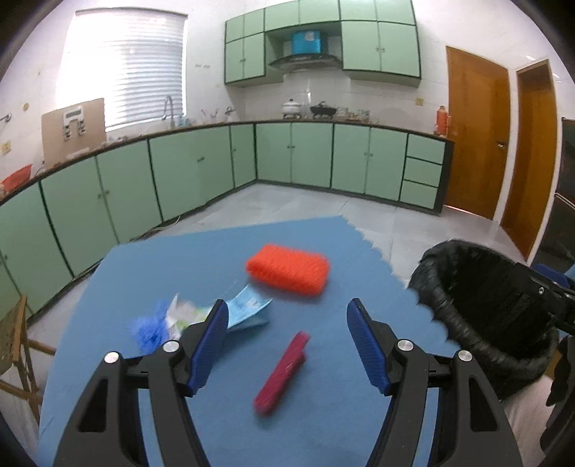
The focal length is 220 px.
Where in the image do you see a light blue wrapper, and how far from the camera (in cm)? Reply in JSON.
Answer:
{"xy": [248, 309], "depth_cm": 24.2}

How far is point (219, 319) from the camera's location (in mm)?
96

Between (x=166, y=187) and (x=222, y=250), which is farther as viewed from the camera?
(x=166, y=187)

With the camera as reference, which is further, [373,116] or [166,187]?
[373,116]

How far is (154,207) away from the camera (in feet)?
4.741

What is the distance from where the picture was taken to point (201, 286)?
1.009 ft

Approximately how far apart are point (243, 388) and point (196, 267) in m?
0.225

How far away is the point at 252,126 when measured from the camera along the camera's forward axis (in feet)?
7.265

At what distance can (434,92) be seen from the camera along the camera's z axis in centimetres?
154.4

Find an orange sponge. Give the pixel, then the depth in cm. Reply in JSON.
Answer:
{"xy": [288, 269], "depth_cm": 28.4}

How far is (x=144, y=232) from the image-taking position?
141.1 cm

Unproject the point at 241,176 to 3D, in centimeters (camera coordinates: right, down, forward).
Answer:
(-50.7, -74.2, 227.5)

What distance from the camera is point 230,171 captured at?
2.098 metres

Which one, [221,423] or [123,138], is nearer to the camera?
[221,423]

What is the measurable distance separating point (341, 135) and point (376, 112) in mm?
653

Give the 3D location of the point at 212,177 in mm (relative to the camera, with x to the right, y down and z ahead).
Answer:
(-704, -625, 1904)

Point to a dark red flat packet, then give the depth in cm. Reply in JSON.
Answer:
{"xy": [284, 372], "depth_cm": 16.2}

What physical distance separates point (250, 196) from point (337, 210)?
34.92 inches

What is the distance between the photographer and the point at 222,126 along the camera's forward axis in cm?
180.8

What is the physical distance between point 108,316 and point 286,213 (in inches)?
63.43

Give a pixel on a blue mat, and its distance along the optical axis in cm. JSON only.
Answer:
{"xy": [201, 262], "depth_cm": 35.8}
